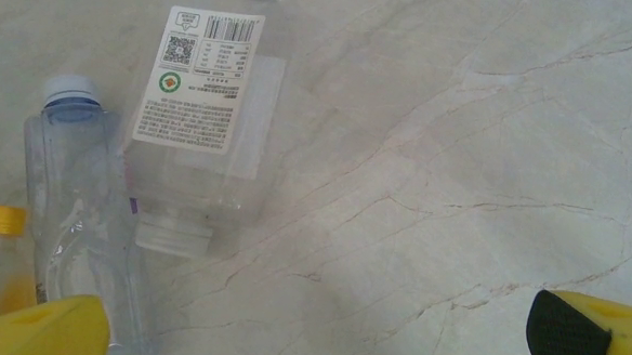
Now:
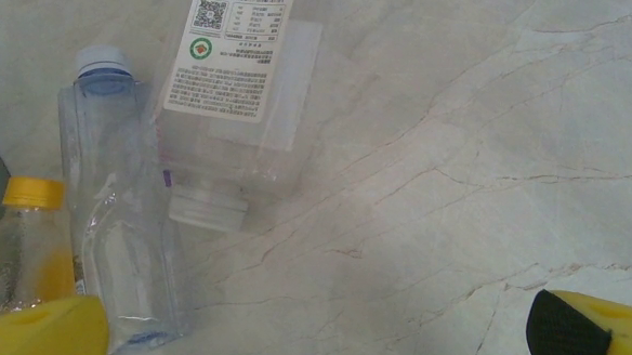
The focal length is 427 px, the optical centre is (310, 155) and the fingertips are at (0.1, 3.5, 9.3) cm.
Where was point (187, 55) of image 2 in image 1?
[157, 88]
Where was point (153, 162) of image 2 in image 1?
[120, 190]
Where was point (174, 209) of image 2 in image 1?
[140, 236]
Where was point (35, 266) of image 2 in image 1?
out of view
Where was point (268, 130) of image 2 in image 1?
[234, 161]
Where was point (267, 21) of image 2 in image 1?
[234, 58]
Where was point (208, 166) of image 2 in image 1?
[175, 194]
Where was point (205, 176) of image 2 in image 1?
[171, 205]
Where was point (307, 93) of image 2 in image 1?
[270, 125]
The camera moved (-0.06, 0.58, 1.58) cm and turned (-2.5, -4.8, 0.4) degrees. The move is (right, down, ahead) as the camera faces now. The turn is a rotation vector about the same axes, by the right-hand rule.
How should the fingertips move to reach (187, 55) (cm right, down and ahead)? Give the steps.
Match in image 1: (157, 88)
Lens distortion: small
Corrected for the turn = (157, 88) rotated by (2.5, 4.8, -0.4) degrees = (195, 72)
Disparity in y = 72 - 55 = 17 px
Pixels from centre = 72 - 155 = -83 px
Depth = (focal length * move down - pixels from centre * move ahead) / disparity = (427 * 0.58 - (-83) * 1.58) / 17 = (247.66 - (-131.14)) / 17 = 378.8 / 17 = 22.3 cm
Right of the camera = (x - centre x) * depth / focal length = (187 - 310) * 22.3 / 427 = -6.4 cm
Down from the camera = (y - centre y) * depth / focal length = (55 - 155) * 22.3 / 427 = -5.2 cm
Offset = (right, down, depth) - fingertips = (-6.4, -5.2, 22.3) - (0.1, 3.5, 9.3) = (-6.5, -8.7, 13.0) cm
Is that point where the fingertips would close? no
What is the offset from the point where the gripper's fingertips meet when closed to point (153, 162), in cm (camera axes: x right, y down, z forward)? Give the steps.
Match in image 1: (120, 190)
Lens distortion: small, but there's too little parallax to triangulate reliably
Depth ≈ 24.3 cm
Right of the camera = (x - centre x) * depth / focal length = (153 - 310) * 24.3 / 427 = -8.9 cm
Down from the camera = (y - centre y) * depth / focal length = (162 - 155) * 24.3 / 427 = 0.4 cm
Offset = (right, down, depth) - fingertips = (-8.9, 0.4, 24.3) - (0.1, 3.5, 9.3) = (-9.0, -3.1, 15.0) cm
Is that point where the fingertips would close? no
